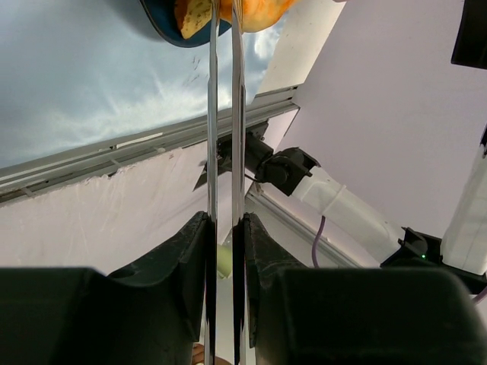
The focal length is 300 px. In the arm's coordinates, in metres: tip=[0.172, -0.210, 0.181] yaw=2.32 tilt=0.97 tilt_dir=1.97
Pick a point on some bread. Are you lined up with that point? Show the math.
Bread: pixel (193, 13)
Going straight down, the gripper lands at: (23, 71)
Error right in the image ≈ 0.122 m
Error up in the image ≈ -0.019 m (measured in the arm's xy plane; from this camera angle, the point appears above the landing spot)
Image right, in the arm's axes = (cos(yaw), sin(yaw)) = (cos(2.32), sin(2.32)) = (-0.681, 0.732)
Image up, in the arm's axes = (-sin(yaw), cos(yaw)) = (-0.732, -0.681)
Move = error right · image right + error up · image up = 0.122 · (-0.681, 0.732) + (-0.019) · (-0.732, -0.681) = (-0.069, 0.102) m
Target = tip + move = (0.172, -0.210) + (-0.069, 0.102) = (0.103, -0.108) m
Length of the move = √((-0.069)² + 0.102²) = 0.123 m
Lined up (within 0.02 m)? 0.123 ≥ 0.02, so no
